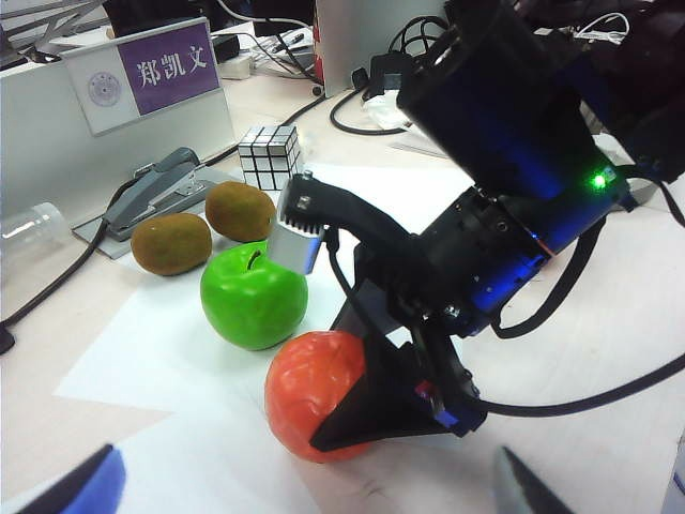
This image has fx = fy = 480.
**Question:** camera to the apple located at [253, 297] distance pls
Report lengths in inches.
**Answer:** 13.4

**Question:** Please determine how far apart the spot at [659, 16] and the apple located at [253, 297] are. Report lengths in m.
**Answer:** 0.271

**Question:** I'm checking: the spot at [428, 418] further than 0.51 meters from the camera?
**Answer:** No.

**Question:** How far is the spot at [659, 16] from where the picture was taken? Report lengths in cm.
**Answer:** 18.9

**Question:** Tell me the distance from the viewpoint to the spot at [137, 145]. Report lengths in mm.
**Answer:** 586

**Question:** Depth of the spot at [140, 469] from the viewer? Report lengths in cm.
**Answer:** 30.9

